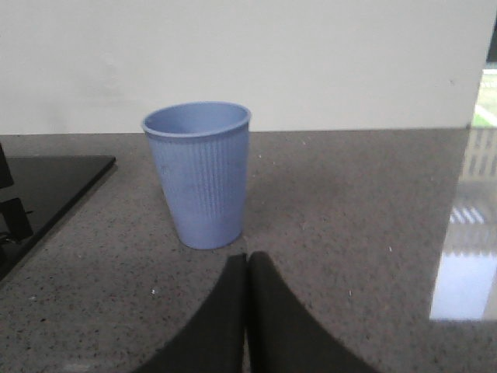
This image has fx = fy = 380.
how long is the thing, the ribbed light blue cup at [197, 139]
Use meters. Format: JSON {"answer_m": 0.120}
open gripper how much for the ribbed light blue cup at [197, 139]? Use meters. Format: JSON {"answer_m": 0.064}
Work out how far the ribbed light blue cup at [197, 139] is from the camera's viewpoint. Use meters. Format: JSON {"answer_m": 0.250}
